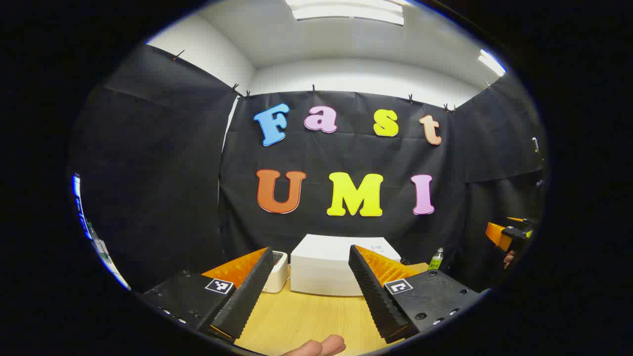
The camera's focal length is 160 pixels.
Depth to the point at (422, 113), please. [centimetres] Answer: 95.8 centimetres.
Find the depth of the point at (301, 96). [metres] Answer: 1.066 metres.
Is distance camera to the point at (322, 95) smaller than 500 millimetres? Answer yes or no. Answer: No.
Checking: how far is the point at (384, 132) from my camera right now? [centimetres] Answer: 98.0 centimetres.
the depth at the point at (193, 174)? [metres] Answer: 0.773 metres.
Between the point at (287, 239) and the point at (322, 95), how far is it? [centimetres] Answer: 119.8 centimetres.
